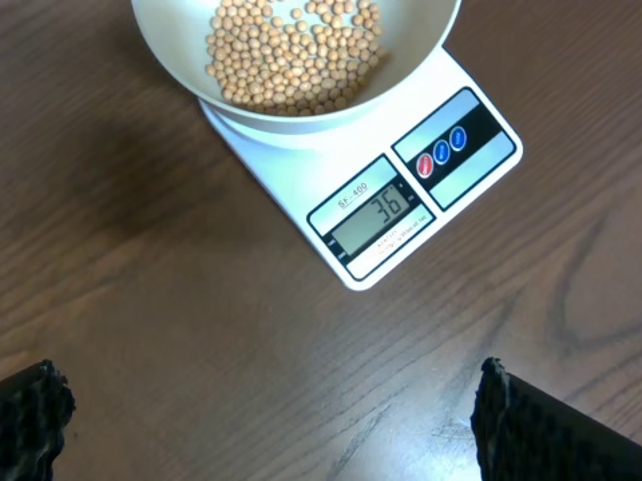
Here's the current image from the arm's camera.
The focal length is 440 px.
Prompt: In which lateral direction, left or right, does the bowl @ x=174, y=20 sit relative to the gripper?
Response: Left

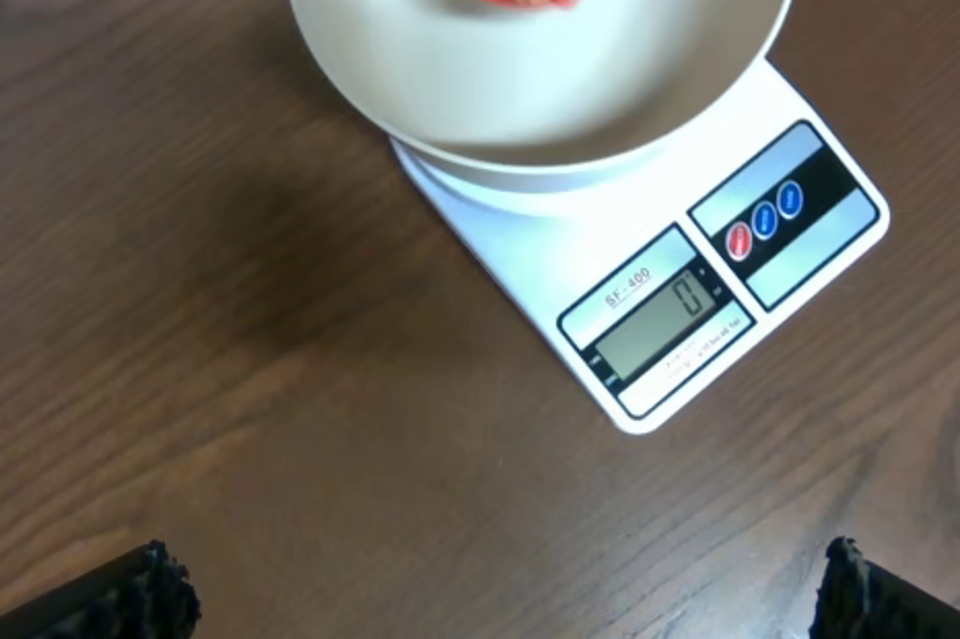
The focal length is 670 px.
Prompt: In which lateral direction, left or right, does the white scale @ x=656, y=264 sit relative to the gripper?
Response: Right

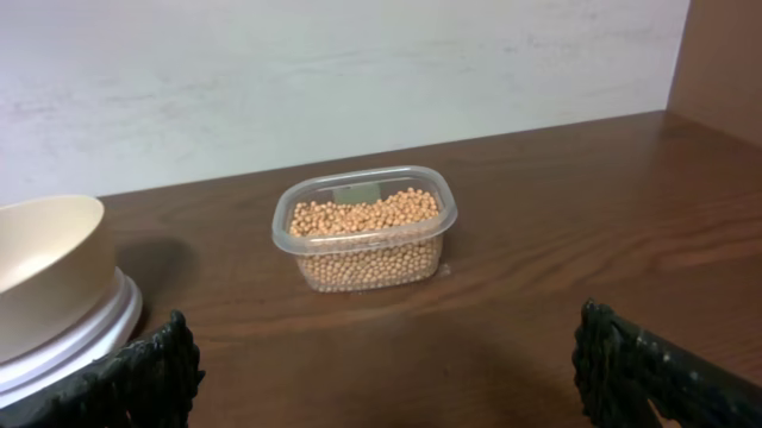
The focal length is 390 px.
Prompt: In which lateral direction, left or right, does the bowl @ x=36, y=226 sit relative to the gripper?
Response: Left

